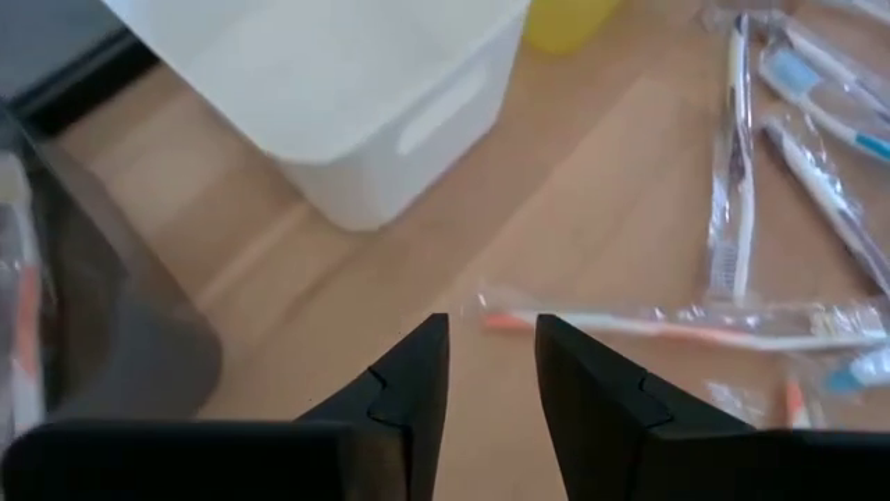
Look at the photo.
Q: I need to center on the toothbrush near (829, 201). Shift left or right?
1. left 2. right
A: 2.
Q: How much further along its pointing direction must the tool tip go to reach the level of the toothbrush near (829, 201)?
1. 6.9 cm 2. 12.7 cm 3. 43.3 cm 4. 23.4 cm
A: 2.
